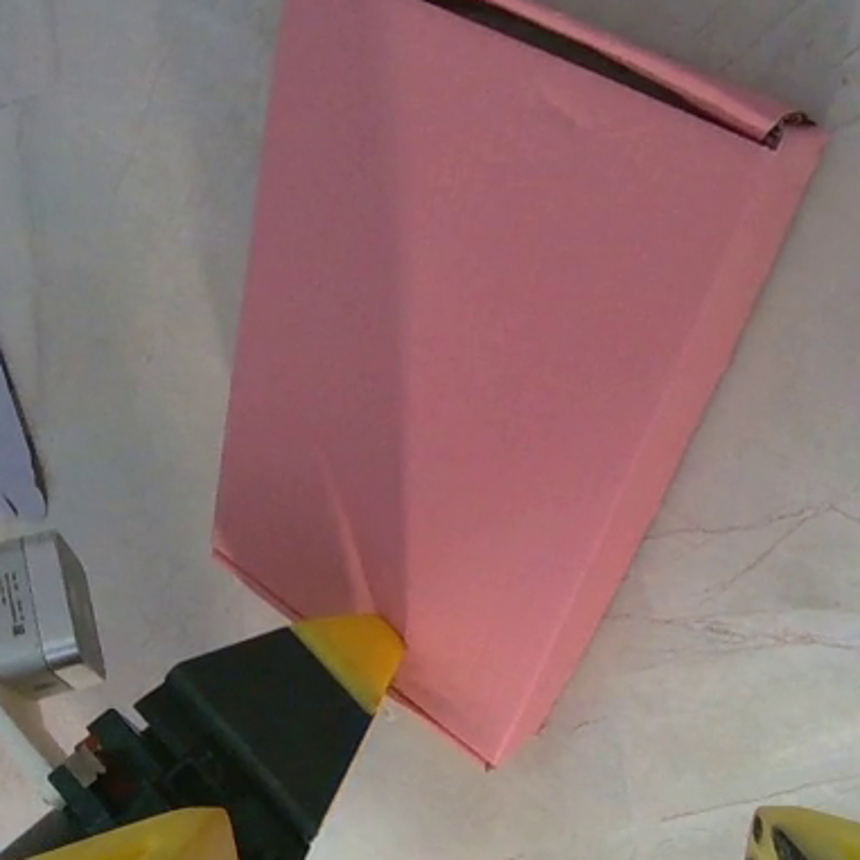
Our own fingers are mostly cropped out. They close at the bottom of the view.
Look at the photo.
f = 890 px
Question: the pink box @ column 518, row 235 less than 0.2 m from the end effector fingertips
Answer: Yes

